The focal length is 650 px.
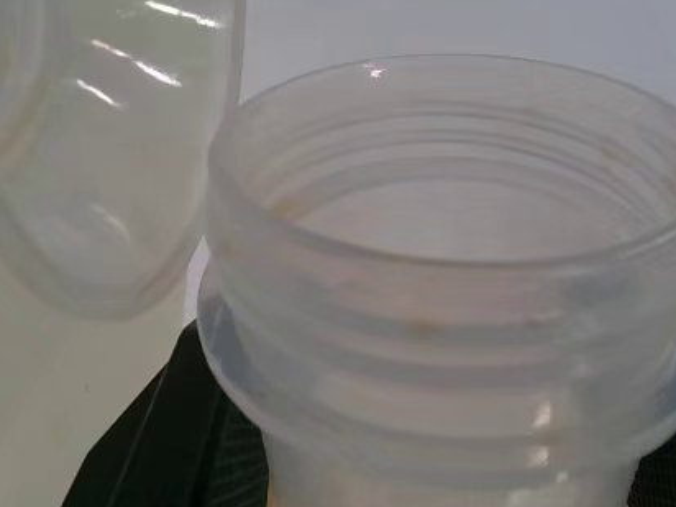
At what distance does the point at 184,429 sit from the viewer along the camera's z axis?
65mm

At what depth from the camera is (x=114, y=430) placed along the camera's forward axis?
6.6cm

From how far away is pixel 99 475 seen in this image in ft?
0.208

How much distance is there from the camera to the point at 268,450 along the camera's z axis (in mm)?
72

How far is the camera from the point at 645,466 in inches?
2.83
